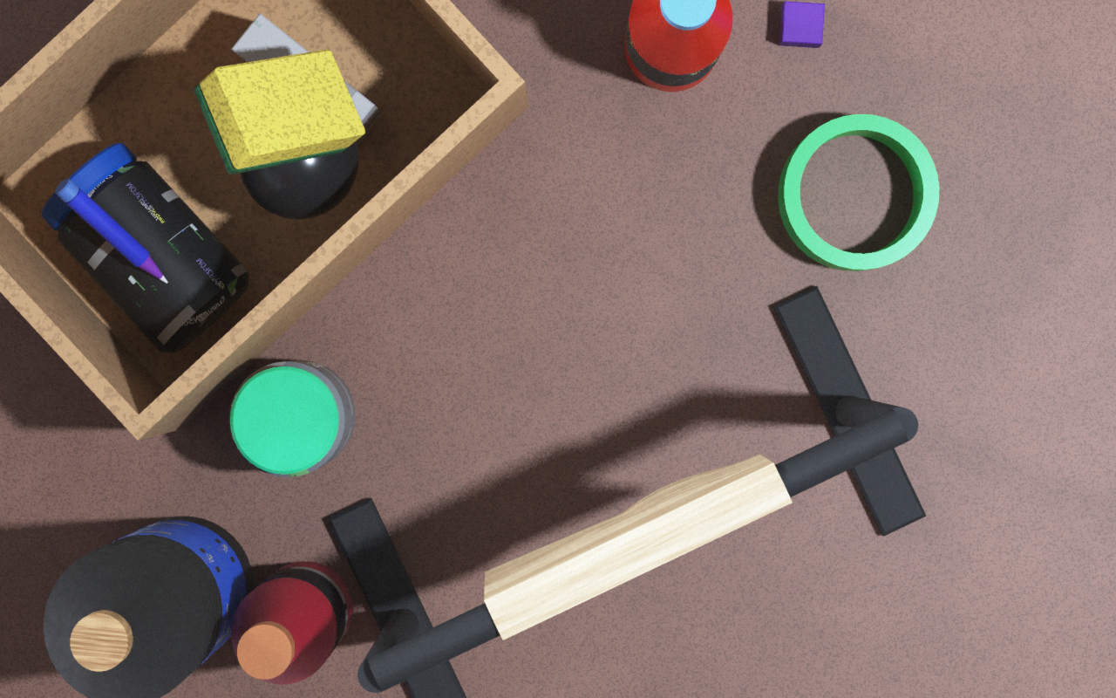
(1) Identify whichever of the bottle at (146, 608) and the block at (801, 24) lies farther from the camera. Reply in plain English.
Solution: From the camera's viewpoint, the farther of the bottle at (146, 608) and the block at (801, 24) is the block.
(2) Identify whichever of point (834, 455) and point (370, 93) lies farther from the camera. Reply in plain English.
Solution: From the camera's viewpoint, the farther of point (834, 455) and point (370, 93) is point (370, 93).
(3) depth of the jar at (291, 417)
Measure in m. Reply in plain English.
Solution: In camera coordinates, the jar at (291, 417) has a depth of 1.59 metres.
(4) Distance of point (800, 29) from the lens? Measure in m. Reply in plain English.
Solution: The camera sees point (800, 29) at a depth of 1.67 metres.
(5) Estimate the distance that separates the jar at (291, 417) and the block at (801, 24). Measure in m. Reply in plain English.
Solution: A straight line from the jar at (291, 417) to the block at (801, 24) would be 0.40 metres long.
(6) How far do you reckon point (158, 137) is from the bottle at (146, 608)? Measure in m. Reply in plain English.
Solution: The straight-line distance between point (158, 137) and the bottle at (146, 608) is 0.38 metres.
